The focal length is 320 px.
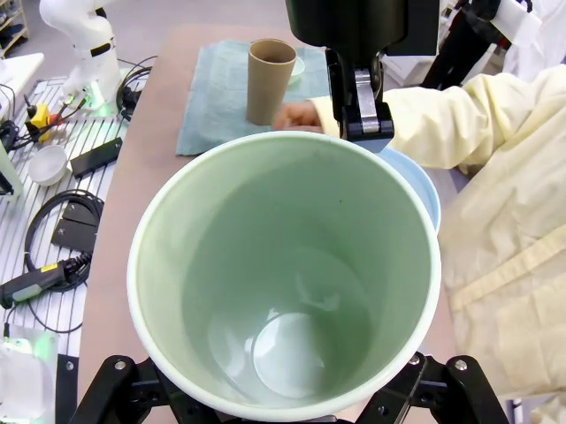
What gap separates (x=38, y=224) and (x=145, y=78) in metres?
0.520

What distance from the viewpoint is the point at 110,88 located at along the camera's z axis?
75.5 cm

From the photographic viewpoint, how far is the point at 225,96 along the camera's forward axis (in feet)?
2.122

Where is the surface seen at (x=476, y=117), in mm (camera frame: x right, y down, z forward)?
(272, -145, 390)

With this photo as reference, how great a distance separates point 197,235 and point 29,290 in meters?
0.598

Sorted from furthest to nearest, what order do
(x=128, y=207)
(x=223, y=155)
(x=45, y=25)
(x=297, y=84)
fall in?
(x=45, y=25), (x=297, y=84), (x=128, y=207), (x=223, y=155)

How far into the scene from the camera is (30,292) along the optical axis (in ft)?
1.563

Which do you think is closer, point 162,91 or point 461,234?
point 461,234

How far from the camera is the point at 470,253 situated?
474 mm

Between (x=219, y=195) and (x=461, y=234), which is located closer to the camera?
(x=219, y=195)

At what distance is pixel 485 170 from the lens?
1.464 feet

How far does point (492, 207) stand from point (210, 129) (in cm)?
51.1

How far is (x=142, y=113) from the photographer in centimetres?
60.6

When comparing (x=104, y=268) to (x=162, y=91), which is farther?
(x=162, y=91)

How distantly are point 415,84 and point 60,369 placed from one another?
286.8cm

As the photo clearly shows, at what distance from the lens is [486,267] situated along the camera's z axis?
437 millimetres

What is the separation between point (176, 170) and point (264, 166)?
46.5 centimetres

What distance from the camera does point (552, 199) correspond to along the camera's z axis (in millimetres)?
325

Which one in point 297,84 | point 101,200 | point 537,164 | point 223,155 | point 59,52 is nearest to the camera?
point 223,155

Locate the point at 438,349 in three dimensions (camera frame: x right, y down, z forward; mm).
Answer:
(249, 214, 458)

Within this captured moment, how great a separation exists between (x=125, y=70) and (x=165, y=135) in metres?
0.477

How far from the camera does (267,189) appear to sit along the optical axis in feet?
0.444

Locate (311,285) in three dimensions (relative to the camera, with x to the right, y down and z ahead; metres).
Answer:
(0.014, 0.037, 0.177)
